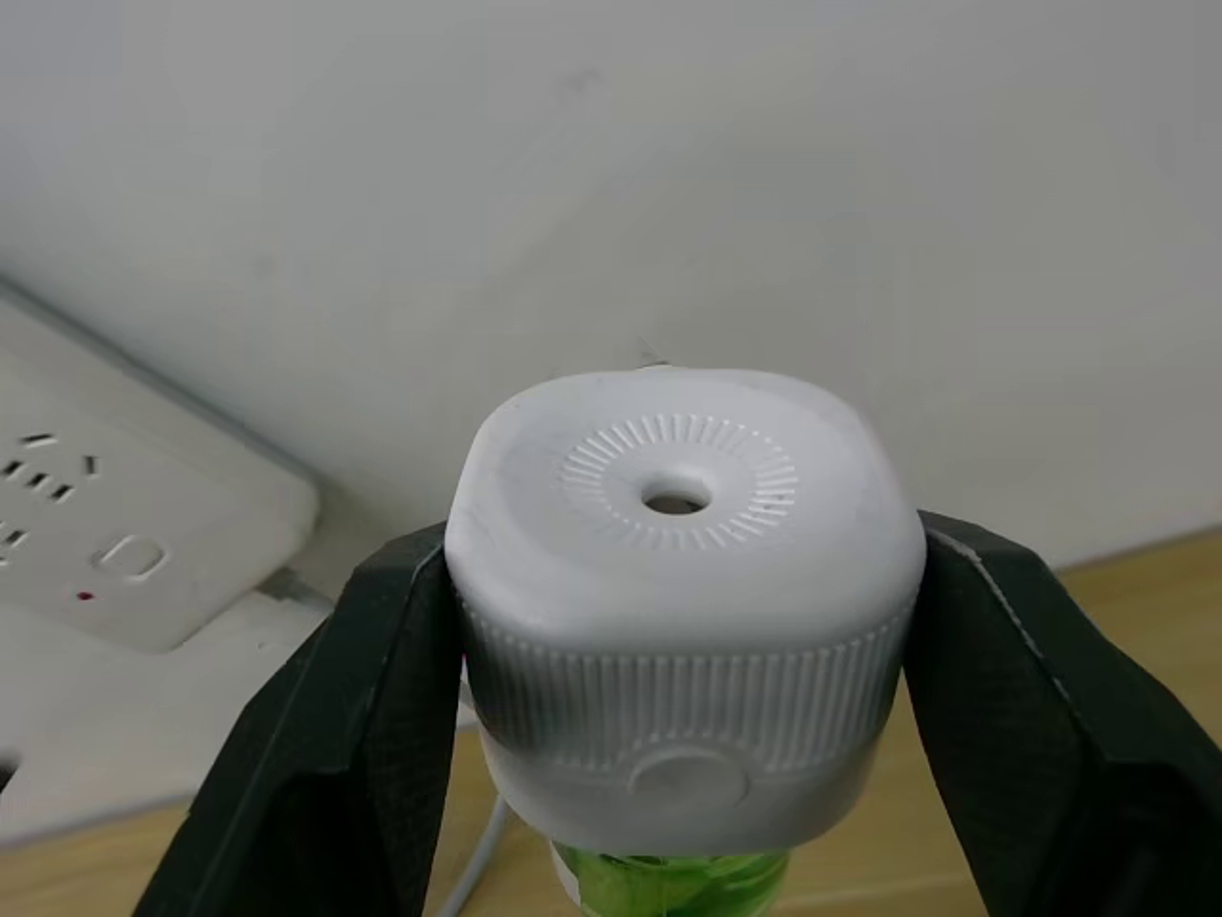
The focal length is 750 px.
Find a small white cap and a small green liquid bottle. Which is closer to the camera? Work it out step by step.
Small white cap: at (684, 549), depth ≈ 8.0 cm
Small green liquid bottle: at (613, 887), depth ≈ 10.0 cm
Compare the depths: 8.0 < 10.0
Answer: small white cap
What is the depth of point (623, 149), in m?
0.171
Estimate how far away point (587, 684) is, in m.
0.075
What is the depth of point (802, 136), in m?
0.168
